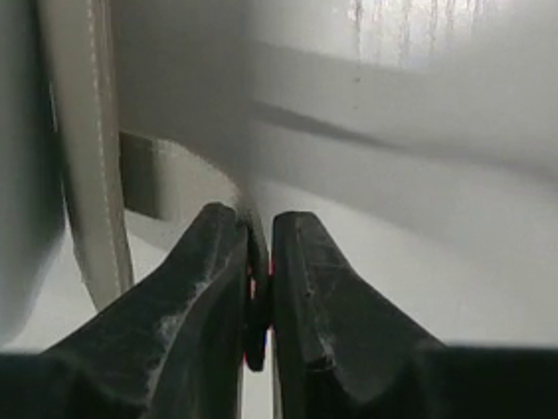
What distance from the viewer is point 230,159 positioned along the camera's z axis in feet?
0.664

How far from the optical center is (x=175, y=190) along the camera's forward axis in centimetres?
19.5

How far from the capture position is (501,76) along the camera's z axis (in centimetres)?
15.3

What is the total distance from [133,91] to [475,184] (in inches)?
3.73

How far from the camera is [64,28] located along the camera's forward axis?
16.6 cm

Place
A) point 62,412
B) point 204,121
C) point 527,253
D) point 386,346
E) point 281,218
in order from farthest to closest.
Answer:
point 204,121
point 527,253
point 281,218
point 386,346
point 62,412

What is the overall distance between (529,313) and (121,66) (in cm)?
12.0

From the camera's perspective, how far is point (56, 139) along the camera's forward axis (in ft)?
0.654

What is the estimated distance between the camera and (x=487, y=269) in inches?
7.03

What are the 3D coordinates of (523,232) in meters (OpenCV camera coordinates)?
(0.053, 0.005, 0.169)

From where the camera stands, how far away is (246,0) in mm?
175

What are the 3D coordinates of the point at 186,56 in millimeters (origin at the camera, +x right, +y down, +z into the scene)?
(-23, -38, 193)

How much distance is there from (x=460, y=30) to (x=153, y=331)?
9.7 centimetres

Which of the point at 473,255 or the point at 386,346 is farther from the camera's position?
the point at 473,255

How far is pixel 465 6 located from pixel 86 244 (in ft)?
0.355

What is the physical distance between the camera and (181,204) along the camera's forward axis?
19.6 cm

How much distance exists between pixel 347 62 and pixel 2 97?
0.081m

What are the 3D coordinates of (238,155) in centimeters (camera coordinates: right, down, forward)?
(-1.0, -1.4, 20.1)

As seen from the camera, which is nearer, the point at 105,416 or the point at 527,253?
the point at 105,416

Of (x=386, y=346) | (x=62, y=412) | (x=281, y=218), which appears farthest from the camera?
(x=281, y=218)

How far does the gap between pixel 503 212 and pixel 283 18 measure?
0.211ft

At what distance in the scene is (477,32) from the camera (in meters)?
0.151

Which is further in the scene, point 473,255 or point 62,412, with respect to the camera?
point 473,255
